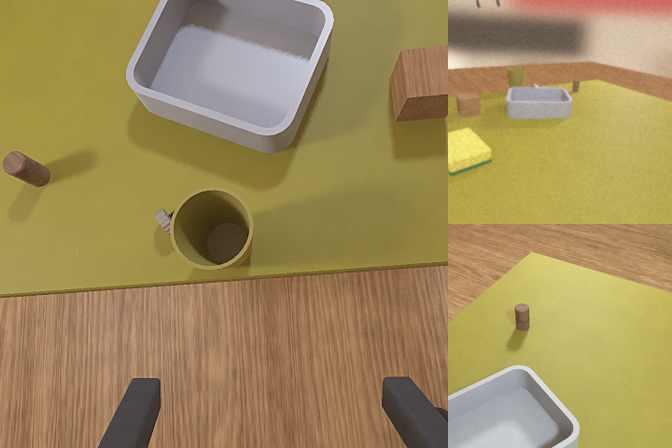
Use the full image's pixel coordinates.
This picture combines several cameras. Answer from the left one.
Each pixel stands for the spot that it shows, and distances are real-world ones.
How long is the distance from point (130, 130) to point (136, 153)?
3.0cm

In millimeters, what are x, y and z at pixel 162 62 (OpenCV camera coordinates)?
(-70, -188, 483)

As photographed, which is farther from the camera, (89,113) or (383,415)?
(383,415)

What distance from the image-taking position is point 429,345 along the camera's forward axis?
979 millimetres

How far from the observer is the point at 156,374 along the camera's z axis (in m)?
1.08

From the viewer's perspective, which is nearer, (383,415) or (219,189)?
(219,189)

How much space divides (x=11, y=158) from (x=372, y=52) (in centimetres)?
40.1

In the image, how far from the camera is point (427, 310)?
1.00 m

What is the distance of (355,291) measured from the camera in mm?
1036

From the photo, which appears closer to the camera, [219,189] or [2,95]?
[219,189]

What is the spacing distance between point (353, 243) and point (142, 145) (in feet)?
0.83

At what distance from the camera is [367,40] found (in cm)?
44.8

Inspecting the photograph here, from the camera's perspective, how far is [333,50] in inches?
17.80

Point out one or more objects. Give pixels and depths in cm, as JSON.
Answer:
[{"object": "cup", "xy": [212, 229], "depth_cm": 42.7}, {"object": "tray", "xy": [233, 66], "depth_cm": 46.6}, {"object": "cylinder", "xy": [26, 169], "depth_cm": 44.1}, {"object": "block", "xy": [425, 83], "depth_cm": 37.5}]

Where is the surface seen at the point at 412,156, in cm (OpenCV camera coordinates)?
(19.3, -7.0, 41.3)

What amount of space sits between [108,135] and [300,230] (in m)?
0.24

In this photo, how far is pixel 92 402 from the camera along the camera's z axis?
1.10m

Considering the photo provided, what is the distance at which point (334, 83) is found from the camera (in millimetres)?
444
